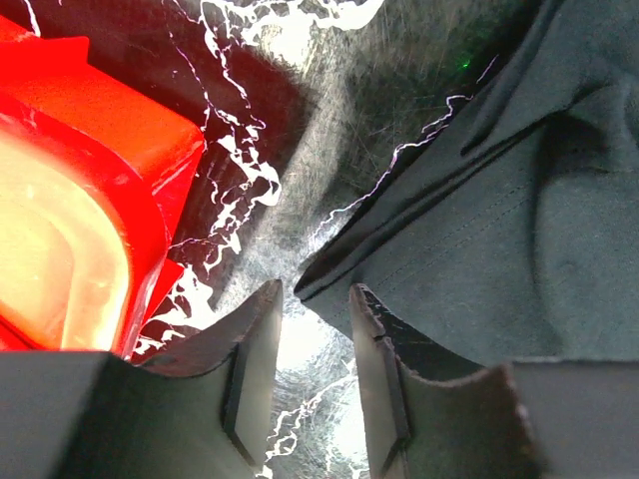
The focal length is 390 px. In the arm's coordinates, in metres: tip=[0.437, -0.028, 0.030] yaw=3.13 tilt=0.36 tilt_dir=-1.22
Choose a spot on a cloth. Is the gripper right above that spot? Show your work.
Cloth: pixel (500, 243)
Spot straight below the gripper: (320, 274)
Gap right in the image ~ 0.067 m
Gap up in the image ~ 0.022 m
Image right, in the arm's axes = (cos(yaw), sin(yaw)) = (cos(3.13), sin(3.13)) = (-1.000, 0.012)
Image up, in the arm's axes = (-sin(yaw), cos(yaw)) = (-0.012, -1.000)
Move = gap right * image right + gap up * image up = 0.067 * (-1.000, 0.012) + 0.022 * (-0.012, -1.000) = (-0.067, -0.021) m
Goal = tip + move = (0.437, -0.028) + (-0.067, -0.021) = (0.370, -0.049) m
Length of the move = sqrt((-0.067)**2 + (-0.021)**2) = 0.070 m
Lined up (within 0.02 m)? 0.070 >= 0.02, so no
